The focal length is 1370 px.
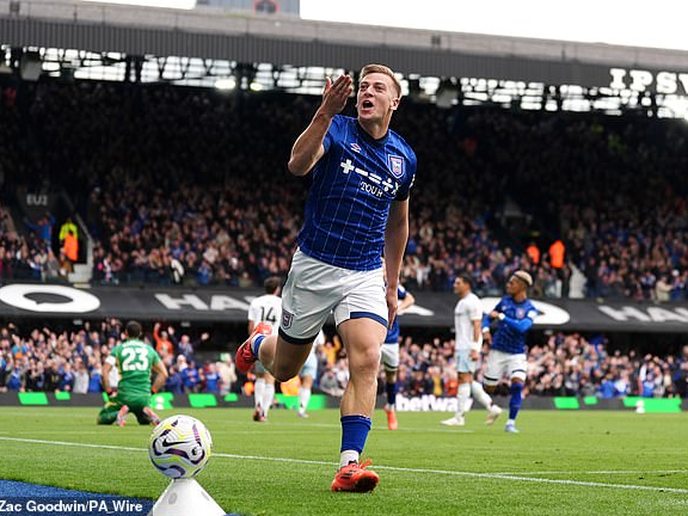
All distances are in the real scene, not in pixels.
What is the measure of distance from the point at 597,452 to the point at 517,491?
5498mm

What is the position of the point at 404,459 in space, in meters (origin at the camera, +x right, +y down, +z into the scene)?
(0.53, 1.78, 12.12)

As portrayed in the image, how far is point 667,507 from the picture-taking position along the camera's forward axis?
25.3ft

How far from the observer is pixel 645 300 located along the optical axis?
46787 millimetres

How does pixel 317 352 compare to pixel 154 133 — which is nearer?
pixel 317 352

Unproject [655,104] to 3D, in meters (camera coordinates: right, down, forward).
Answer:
(11.46, -5.65, 50.31)

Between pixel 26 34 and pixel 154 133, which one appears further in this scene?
pixel 154 133

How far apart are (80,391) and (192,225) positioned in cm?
1001

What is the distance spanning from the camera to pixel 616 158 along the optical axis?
52.1 metres

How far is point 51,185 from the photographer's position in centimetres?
4318

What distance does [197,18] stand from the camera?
135 ft

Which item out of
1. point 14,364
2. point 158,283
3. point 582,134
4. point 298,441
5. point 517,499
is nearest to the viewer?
point 517,499

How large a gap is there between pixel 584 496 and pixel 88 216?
3548cm

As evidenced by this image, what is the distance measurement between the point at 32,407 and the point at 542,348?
19.1 metres

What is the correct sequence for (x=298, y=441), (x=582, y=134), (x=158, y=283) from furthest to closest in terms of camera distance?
(x=582, y=134), (x=158, y=283), (x=298, y=441)

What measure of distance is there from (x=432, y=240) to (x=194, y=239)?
835 cm

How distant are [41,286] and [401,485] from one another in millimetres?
31183

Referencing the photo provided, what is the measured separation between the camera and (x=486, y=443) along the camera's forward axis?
15463 mm

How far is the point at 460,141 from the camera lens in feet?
165

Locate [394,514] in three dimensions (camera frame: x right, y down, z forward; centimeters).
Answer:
(27, 134, 717)

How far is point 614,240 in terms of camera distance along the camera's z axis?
48.9 metres

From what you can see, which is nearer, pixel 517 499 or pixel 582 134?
pixel 517 499

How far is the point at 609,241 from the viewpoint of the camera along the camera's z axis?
48763mm
